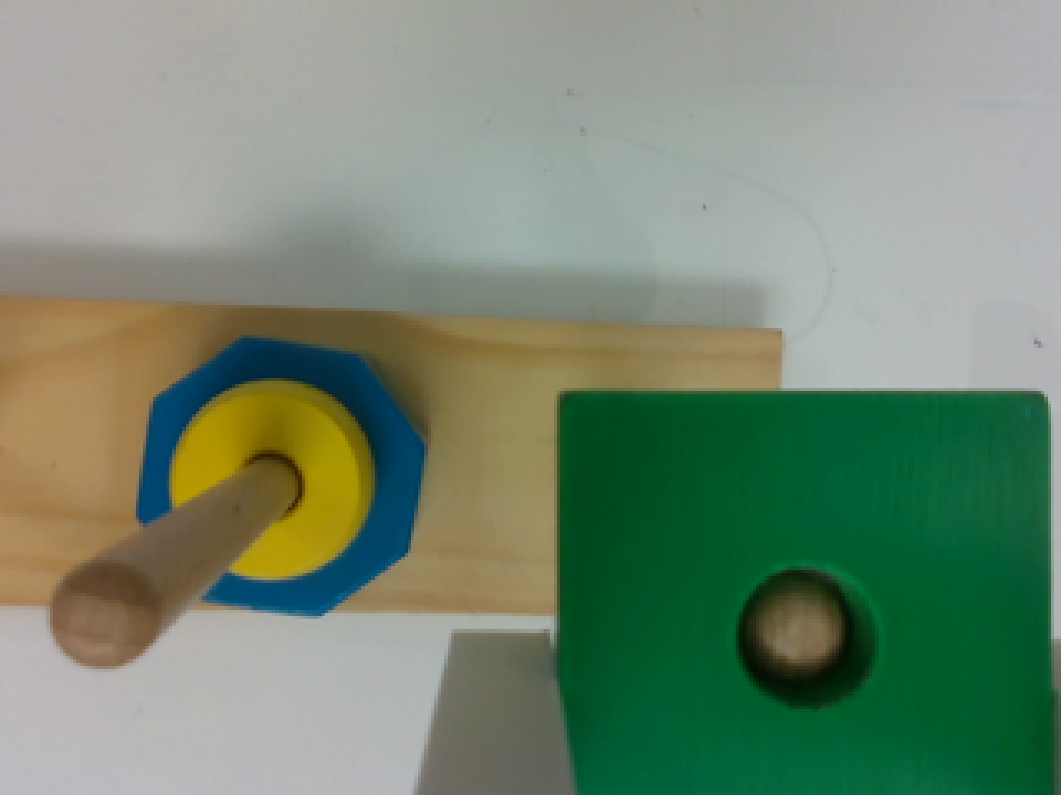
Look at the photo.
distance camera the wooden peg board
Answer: 11.2 inches
